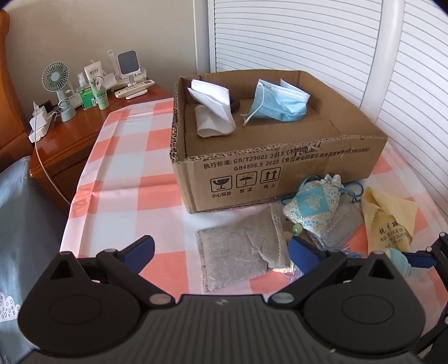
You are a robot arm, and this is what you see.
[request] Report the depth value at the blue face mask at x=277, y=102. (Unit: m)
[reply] It's 0.309 metres away.
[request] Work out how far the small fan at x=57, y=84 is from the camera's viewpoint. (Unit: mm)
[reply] Close to 455 millimetres.
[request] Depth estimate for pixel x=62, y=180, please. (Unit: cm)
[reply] Pixel x=62, y=180 sits about 47.2 centimetres away.
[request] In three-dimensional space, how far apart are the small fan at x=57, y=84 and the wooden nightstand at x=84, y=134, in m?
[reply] ~0.254 metres
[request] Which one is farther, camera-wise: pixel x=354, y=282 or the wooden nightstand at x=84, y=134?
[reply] I think the wooden nightstand at x=84, y=134.
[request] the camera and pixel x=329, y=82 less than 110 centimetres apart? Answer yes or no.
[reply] yes
